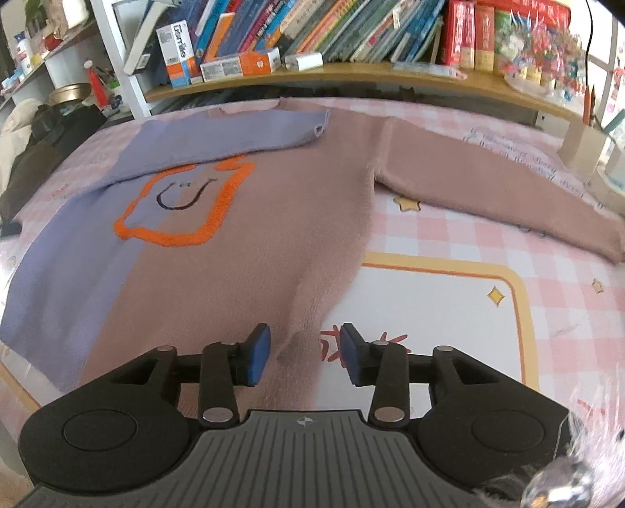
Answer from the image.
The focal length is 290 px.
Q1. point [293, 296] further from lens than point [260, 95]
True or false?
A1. false

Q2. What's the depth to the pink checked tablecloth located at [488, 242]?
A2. 20.2cm

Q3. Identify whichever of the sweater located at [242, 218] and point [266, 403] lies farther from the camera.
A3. the sweater located at [242, 218]

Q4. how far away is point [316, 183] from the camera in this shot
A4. 25.5cm

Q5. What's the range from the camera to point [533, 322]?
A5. 15.4cm

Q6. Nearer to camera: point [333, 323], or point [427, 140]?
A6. point [333, 323]

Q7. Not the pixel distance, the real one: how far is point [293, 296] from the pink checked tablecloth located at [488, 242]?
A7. 16.2cm

